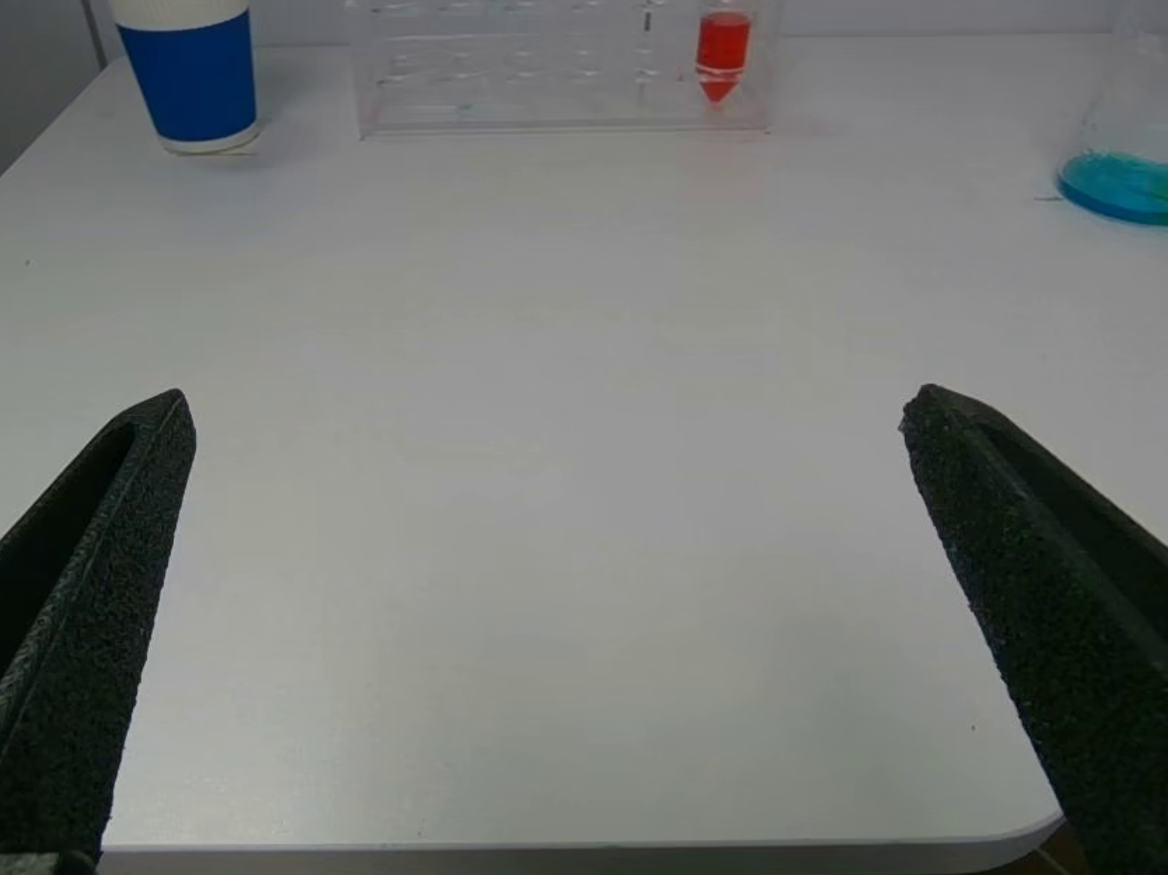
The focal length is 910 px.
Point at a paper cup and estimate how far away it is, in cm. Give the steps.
Location: (181, 16)
Opposite edges: (129, 55), (249, 47)
Apparent size = sqrt((249 - 129)**2 + (55 - 47)**2) = 120 px
True size ~ 6.3 cm
Depth = focal length * true size / apparent size = 910 * 6.3 / 120 = 47.8 cm
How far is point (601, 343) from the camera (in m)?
0.37
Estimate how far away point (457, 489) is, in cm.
30.6
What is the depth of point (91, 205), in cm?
47.4
